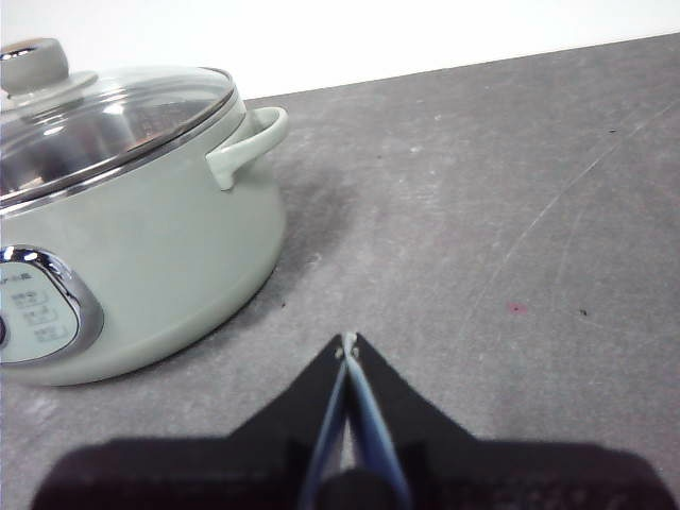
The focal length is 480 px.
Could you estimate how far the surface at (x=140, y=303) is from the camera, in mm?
273
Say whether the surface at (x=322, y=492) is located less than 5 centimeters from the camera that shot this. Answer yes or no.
no
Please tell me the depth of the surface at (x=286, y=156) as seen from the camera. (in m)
0.579
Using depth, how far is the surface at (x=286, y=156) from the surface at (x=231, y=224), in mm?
295
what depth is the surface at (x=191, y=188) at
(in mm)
274
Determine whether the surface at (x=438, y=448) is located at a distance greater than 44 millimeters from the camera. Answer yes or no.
yes
